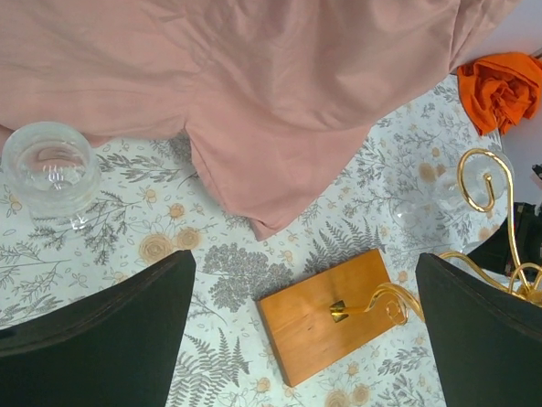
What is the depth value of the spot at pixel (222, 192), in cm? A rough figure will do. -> Approximately 50 cm.
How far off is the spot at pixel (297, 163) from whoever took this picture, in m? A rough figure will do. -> Approximately 0.58 m.
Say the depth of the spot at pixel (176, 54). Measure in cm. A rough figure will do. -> About 41 cm.
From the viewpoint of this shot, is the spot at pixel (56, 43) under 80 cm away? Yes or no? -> Yes.
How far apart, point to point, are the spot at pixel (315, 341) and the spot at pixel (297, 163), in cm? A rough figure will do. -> approx 25 cm
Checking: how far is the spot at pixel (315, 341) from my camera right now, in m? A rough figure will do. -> 0.53 m from the camera.
